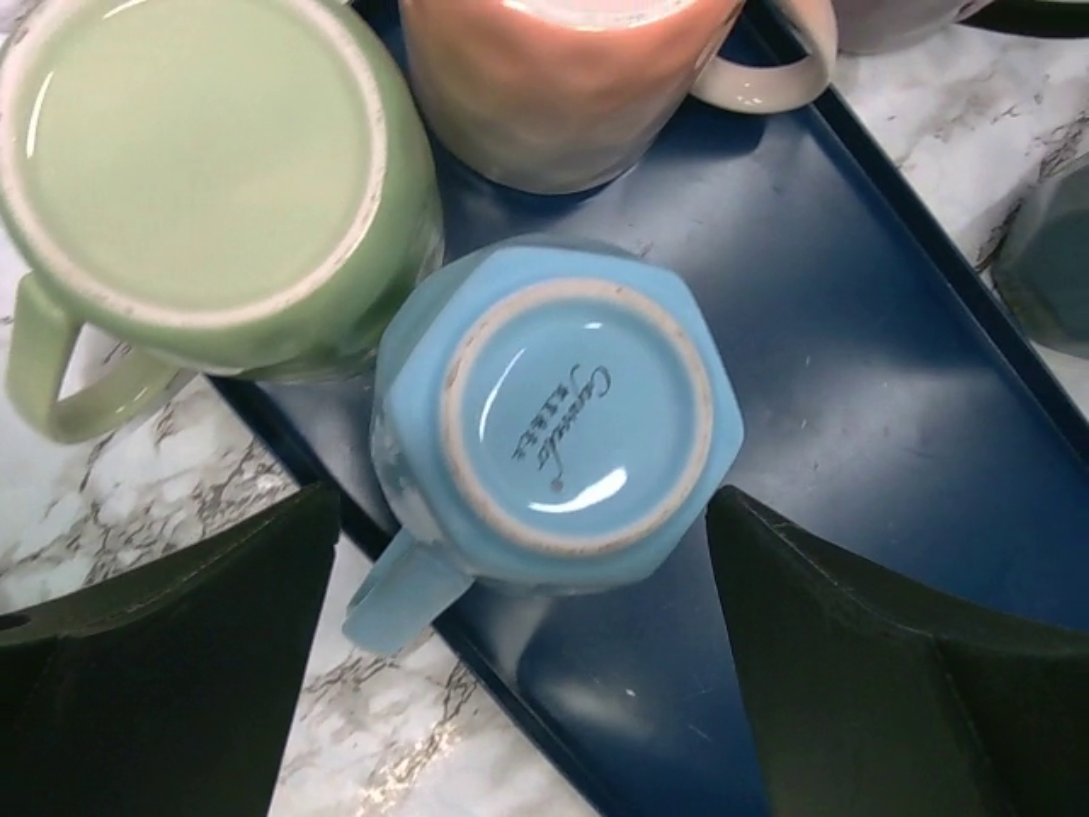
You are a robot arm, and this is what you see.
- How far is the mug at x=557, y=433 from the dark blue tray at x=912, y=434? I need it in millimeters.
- around 180 mm
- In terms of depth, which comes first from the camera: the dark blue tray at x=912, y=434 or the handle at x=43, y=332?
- the handle
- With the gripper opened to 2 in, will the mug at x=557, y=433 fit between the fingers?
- nope
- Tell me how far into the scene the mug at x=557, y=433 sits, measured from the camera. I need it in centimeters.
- around 11.4 cm
